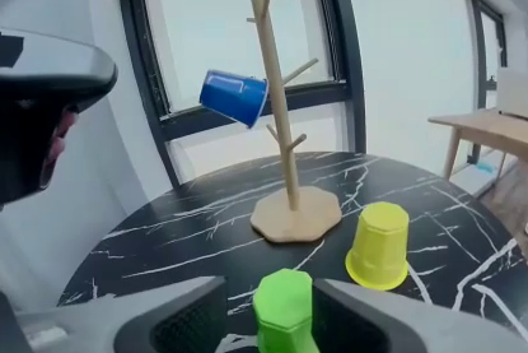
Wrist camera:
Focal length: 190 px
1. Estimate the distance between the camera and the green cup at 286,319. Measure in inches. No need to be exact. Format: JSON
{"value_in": 4}
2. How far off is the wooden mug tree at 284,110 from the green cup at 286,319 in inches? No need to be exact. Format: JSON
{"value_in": 10}
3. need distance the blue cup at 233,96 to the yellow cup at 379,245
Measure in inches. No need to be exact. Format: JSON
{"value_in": 9}
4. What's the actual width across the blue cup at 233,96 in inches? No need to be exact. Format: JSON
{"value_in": 2}
